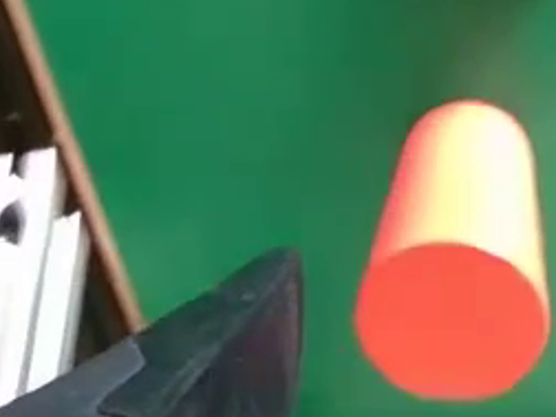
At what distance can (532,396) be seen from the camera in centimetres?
18.6

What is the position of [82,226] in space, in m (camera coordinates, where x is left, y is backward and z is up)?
(0.047, -0.195, -0.004)

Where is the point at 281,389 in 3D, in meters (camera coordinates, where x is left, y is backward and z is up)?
(-0.001, -0.097, -0.023)

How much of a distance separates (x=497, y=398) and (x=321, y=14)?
11.1 centimetres

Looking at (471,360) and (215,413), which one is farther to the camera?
(471,360)

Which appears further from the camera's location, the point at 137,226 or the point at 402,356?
the point at 137,226

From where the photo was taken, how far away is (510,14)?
14.2 cm

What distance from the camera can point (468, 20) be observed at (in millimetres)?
145

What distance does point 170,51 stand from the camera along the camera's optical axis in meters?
0.169

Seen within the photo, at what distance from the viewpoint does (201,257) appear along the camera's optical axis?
195mm

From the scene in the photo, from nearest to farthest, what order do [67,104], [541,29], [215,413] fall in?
[215,413] < [541,29] < [67,104]

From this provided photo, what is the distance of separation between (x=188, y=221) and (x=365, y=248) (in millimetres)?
45

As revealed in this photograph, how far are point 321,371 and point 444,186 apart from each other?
0.311 ft

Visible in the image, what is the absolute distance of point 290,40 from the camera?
0.160 metres

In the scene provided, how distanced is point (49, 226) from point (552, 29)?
0.126m

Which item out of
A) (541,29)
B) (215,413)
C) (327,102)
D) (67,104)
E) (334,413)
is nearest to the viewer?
(215,413)

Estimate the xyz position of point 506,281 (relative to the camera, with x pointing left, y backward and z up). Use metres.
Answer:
(-0.035, -0.106, -0.011)

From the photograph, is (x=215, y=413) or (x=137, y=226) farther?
(x=137, y=226)

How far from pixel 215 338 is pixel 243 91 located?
0.099 m

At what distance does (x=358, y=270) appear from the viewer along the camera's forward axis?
182 mm

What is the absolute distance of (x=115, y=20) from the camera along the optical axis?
0.170m

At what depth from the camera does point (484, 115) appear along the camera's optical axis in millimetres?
146
